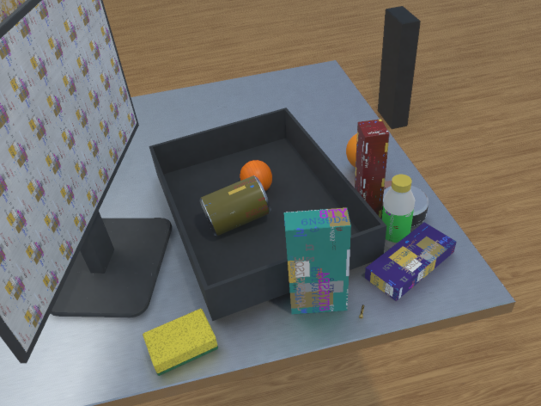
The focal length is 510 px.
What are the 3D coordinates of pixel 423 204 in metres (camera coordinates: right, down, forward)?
(0.267, 0.002, 0.886)

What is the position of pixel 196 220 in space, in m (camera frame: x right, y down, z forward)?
(-0.139, 0.033, 0.945)

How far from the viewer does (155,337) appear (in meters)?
0.73

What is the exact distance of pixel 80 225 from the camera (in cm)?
74.7

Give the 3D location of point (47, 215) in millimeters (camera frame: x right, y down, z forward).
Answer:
(-291, 16, 658)

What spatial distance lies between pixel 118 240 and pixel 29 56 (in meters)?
0.38

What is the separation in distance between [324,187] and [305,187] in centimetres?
3.7

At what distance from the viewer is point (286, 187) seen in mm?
996

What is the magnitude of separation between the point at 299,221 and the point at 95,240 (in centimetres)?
36.0

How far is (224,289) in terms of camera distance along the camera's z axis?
0.74 metres

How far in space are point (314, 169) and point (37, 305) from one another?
22.58 inches

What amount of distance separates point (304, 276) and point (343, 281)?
0.193ft

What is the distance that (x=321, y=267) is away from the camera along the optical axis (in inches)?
27.75

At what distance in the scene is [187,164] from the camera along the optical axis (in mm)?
1067

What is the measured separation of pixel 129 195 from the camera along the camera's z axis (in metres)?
1.02

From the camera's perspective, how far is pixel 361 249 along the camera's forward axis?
0.81m

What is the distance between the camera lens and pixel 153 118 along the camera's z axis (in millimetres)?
1233

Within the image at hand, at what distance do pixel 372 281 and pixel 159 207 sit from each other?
0.43 m
